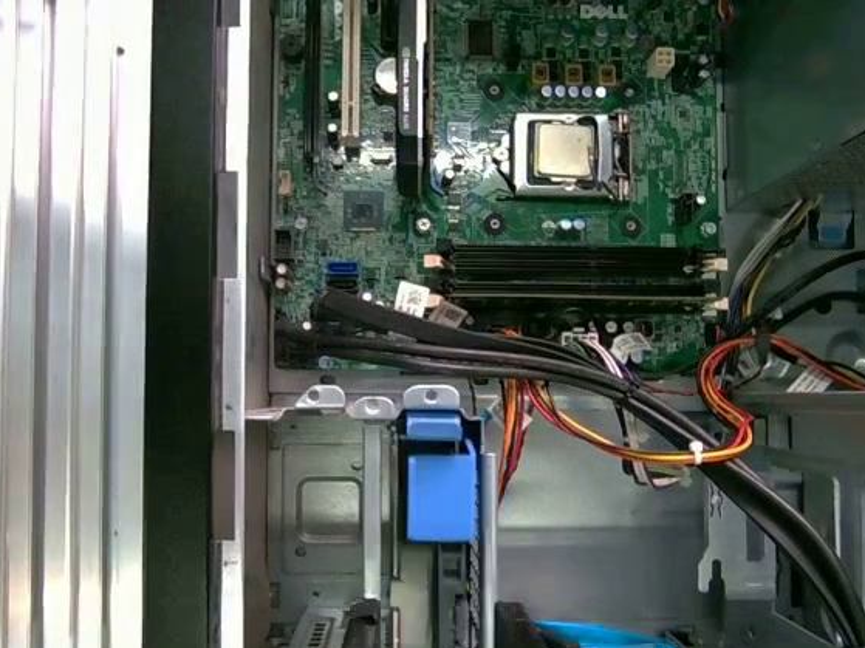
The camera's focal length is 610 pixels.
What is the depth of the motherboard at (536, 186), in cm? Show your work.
Physical span: about 24.3 cm
Endpoints: (276, 186), (717, 186)
Apparent span = 717 - 276 = 441 px
Depth = focal length * physical span / apparent span = 610 * 24.3 / 441 = 33.6 cm
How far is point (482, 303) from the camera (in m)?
0.312
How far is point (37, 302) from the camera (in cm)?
34.4
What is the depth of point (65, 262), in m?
0.346
